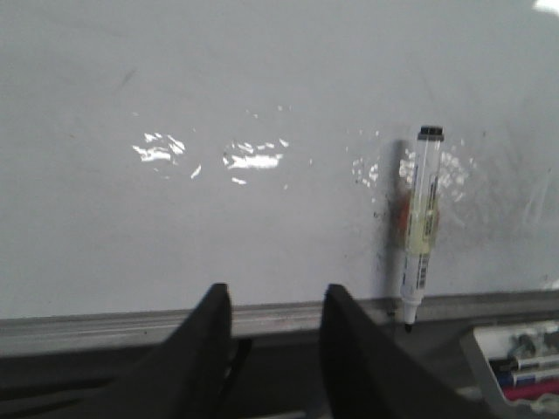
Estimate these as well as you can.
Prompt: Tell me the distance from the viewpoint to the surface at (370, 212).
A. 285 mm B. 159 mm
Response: A

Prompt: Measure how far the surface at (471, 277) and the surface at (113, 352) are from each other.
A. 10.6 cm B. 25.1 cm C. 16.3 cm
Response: B

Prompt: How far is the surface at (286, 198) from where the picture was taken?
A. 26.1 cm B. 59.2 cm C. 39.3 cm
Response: A

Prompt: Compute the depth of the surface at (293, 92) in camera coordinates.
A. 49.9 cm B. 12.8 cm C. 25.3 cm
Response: C

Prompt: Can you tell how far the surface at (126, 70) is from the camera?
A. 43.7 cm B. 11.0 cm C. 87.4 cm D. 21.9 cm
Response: D

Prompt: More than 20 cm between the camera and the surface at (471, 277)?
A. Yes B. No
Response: A

